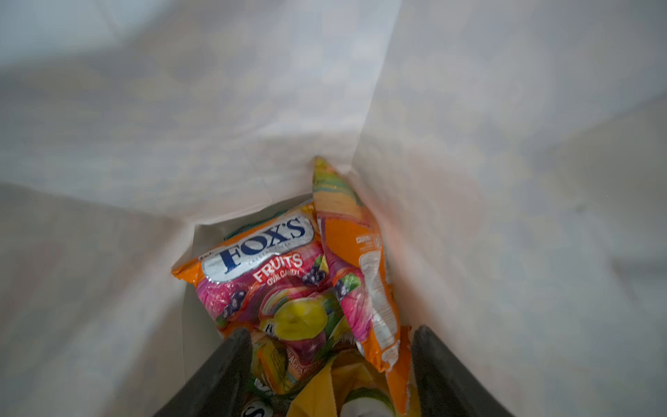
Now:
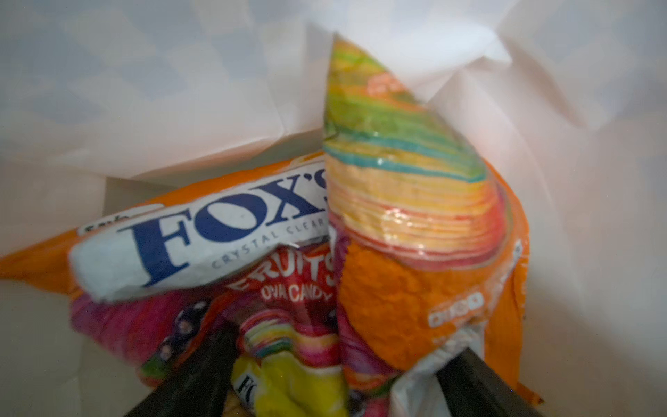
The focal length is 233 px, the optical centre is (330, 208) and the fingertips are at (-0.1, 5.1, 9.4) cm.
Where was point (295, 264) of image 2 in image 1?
[280, 262]
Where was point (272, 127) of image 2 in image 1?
[266, 200]
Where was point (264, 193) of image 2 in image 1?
[265, 234]
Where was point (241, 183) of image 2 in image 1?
[256, 231]
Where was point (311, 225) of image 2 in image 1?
[285, 245]
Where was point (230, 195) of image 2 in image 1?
[252, 237]
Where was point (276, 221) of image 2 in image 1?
[270, 246]
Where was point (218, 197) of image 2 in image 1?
[247, 238]
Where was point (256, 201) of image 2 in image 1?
[262, 238]
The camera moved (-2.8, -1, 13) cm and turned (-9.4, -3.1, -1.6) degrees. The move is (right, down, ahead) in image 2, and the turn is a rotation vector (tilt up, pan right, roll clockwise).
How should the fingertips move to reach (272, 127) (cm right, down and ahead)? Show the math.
Match in image 1: (266, 200)
Lens distortion: small, but non-square pixels can throw off triangulation
Estimated depth ≈ 9.3 cm
Right of the camera ≈ -2.3 cm
Down from the camera ≈ -3.0 cm
Offset = (right, down, depth) − fingertips = (-2.3, -3.0, 9.3) − (-0.1, 5.1, 9.4) = (-2.2, -8.1, -0.1) cm
Would closing now pinch that exact spot? no
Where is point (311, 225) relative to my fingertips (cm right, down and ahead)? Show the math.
Match in image 1: (285, 245)
Lens distortion: small, but non-square pixels can throw off triangulation
Estimated depth ≈ 7.9 cm
Right of the camera = (x − centre x) × depth ÷ focal length = (311 − 330) × 7.9 ÷ 233 = -0.6 cm
Down from the camera = (y − centre y) × depth ÷ focal length = (225 − 208) × 7.9 ÷ 233 = 0.6 cm
Offset = (right, down, depth) − fingertips = (-0.6, 0.6, 7.9) − (-0.1, 5.1, 9.4) = (-0.5, -4.5, -1.5) cm
Would closing now pinch that exact spot? no
